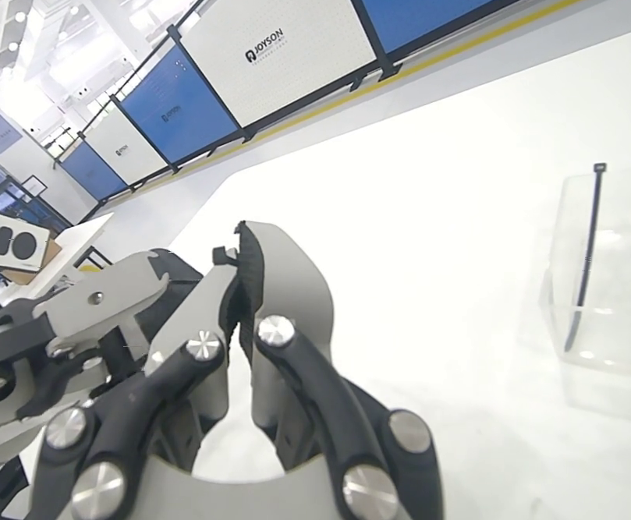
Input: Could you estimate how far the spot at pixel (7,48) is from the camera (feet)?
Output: 12.6
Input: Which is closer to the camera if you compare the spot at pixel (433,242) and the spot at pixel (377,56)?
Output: spot at pixel (433,242)
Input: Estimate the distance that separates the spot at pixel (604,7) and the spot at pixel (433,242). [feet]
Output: 6.5
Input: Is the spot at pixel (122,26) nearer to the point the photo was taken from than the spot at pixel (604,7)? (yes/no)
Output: no
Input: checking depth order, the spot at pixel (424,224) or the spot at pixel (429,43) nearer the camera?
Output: spot at pixel (424,224)
